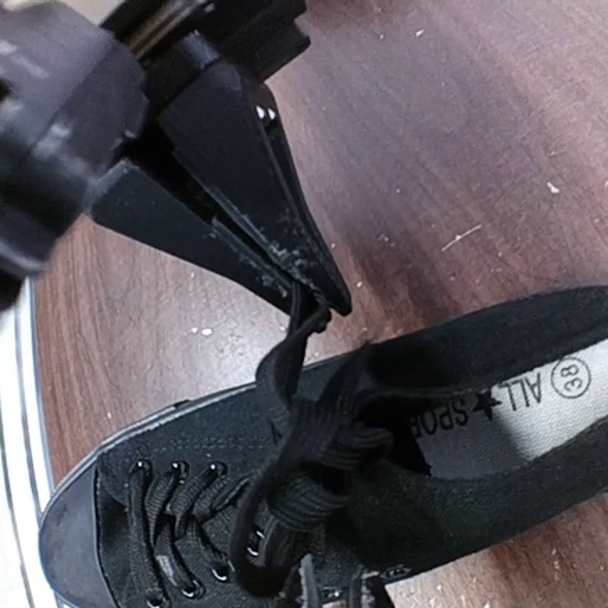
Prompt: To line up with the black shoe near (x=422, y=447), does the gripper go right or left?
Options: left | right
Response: right

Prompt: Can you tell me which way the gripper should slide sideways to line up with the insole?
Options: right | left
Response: right

